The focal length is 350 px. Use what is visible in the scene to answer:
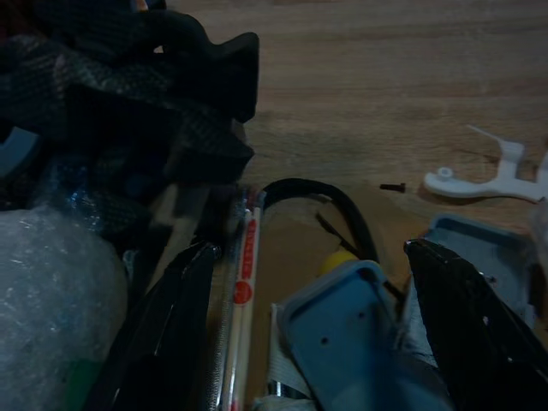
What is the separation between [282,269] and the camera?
0.590 feet

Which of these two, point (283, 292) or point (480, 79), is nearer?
point (283, 292)

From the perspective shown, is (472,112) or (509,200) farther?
(472,112)

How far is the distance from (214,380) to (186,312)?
8.2cm

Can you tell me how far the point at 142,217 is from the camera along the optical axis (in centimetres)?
15.0

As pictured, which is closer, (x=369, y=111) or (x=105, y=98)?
(x=105, y=98)

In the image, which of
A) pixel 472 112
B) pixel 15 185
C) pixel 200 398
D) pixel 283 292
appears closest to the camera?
pixel 15 185

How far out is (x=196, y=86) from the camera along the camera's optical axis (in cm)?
14.7

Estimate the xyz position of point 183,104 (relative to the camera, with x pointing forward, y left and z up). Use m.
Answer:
(0.141, 0.039, 0.041)

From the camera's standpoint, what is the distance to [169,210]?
15.7 cm

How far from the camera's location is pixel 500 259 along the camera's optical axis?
6.40 inches

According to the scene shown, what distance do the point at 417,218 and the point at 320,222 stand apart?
53mm

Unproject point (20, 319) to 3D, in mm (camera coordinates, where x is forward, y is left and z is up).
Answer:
(85, 63, -28)

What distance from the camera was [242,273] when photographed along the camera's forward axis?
0.175m

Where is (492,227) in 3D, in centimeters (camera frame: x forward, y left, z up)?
(16.9, -10.3, -1.0)

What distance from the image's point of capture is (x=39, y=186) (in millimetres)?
126

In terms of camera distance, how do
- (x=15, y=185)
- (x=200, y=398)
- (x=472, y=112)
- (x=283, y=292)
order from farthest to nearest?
(x=472, y=112)
(x=283, y=292)
(x=200, y=398)
(x=15, y=185)

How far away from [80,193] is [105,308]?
0.051 metres

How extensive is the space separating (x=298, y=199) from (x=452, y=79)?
16.8 centimetres

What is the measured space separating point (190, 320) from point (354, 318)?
0.083 m

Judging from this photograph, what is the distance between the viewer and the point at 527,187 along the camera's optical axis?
0.191m

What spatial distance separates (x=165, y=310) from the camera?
2.93 inches

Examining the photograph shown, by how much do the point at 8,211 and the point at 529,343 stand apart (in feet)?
0.441
